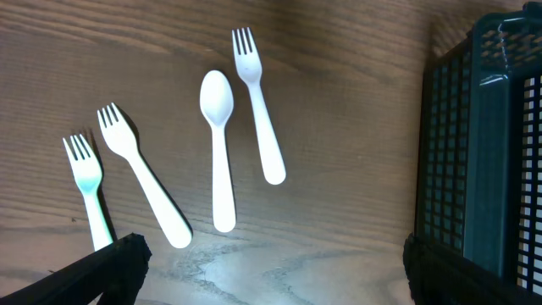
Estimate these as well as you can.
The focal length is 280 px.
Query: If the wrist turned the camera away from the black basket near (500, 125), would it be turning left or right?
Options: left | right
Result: left
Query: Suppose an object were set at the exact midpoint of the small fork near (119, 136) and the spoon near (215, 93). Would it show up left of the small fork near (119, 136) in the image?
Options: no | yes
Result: no
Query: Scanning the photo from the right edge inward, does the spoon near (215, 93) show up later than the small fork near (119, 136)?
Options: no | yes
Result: no
